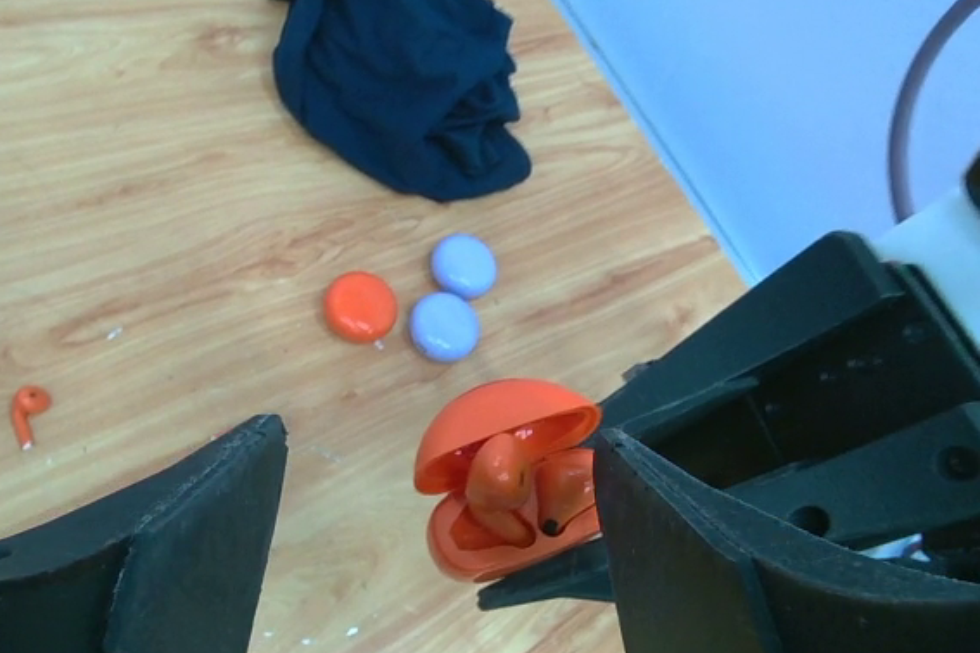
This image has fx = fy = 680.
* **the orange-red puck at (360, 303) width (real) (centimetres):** 4.7
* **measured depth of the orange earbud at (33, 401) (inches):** 13.8
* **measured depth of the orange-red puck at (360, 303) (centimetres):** 43.9
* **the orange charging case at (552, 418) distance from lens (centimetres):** 15.4
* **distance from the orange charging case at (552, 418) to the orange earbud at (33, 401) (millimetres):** 308
